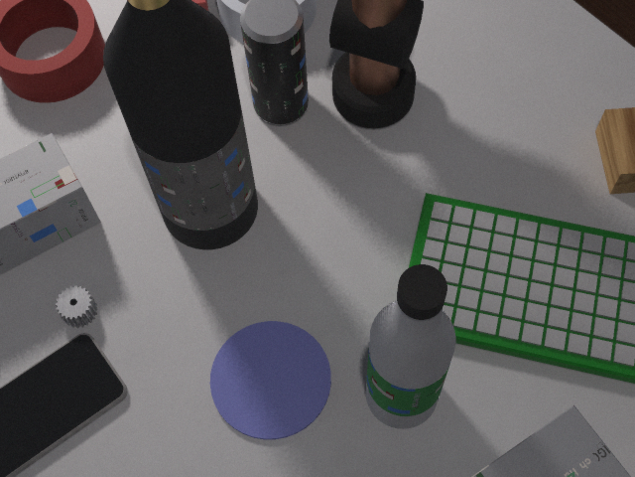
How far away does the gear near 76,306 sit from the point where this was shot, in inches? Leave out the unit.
31.4
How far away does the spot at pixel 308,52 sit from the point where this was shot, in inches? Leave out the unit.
36.6
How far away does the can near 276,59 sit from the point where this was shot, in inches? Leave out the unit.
31.4
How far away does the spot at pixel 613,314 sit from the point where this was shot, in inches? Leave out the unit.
31.0
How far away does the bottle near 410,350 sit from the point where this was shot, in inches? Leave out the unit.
24.4
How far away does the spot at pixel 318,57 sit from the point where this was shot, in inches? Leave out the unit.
36.5
